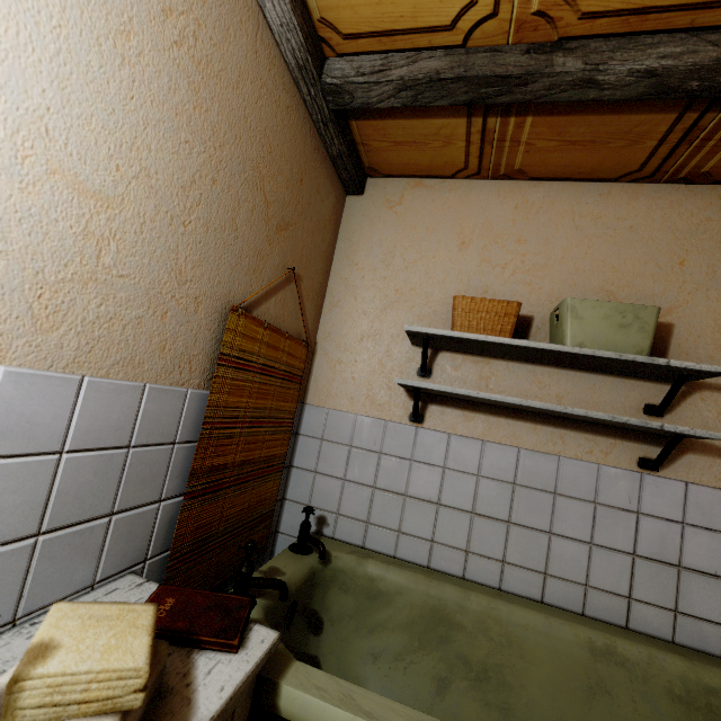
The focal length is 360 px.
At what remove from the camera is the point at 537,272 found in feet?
6.34

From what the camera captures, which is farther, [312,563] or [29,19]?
[312,563]

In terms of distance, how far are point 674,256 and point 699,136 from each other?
51 cm

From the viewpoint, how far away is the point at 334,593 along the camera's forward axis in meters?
1.73

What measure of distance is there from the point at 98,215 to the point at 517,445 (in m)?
1.88

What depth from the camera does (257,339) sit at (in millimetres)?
1508

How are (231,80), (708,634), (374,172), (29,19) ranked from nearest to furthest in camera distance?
1. (29,19)
2. (231,80)
3. (708,634)
4. (374,172)

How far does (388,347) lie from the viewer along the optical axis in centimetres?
206

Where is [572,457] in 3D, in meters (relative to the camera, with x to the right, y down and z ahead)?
(1.03, 0.47, 1.75)

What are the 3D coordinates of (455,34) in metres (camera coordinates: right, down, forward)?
(0.35, -1.21, 1.33)

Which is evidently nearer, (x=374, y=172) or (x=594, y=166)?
(x=594, y=166)

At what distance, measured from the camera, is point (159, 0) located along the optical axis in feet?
2.94

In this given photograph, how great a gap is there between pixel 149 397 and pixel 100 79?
0.78m

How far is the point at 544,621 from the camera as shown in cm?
156

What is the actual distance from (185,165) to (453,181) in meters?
1.59

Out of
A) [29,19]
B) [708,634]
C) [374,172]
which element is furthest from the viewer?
[374,172]

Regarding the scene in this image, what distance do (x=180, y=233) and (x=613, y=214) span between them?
6.78 ft

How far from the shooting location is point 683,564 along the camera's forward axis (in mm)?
1585

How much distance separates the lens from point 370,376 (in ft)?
6.77

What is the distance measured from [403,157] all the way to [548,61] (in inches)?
33.8

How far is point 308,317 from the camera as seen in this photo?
202 centimetres

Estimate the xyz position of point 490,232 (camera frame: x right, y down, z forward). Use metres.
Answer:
(0.73, -0.72, 2.03)

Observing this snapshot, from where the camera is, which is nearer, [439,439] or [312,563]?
[312,563]
